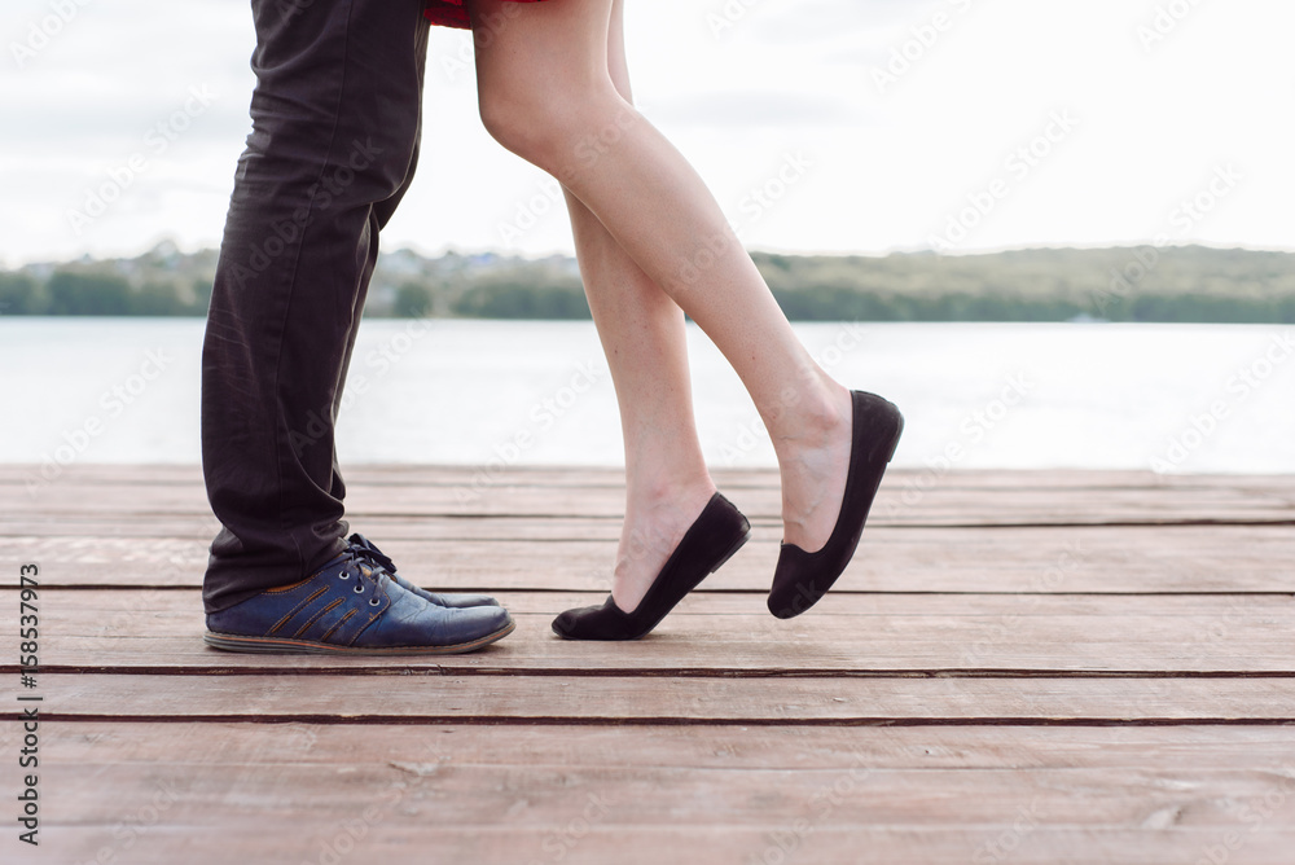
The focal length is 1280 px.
Operator: The blue leather sneaker at (354,617): how long? Roughly is fine. Don't use digits.
Robot: twenty-eight centimetres
Operator: The sneaker sole at (339,650): how long? Roughly is fine. Don't use digits.
Robot: twenty-nine centimetres
Operator: The black ballet flat at (855,505): how long? Roughly is fine. Don't use digits.
Robot: twenty-two centimetres
Operator: How broad is the blue leather sneaker at (354,617)? Roughly is fine. Don't use digits.
Robot: ten centimetres
Operator: I want to know how far the blue leather sneaker at (354,617) is from the camera. Roughly is fine. Don't use digits.
Robot: one hundred nineteen centimetres
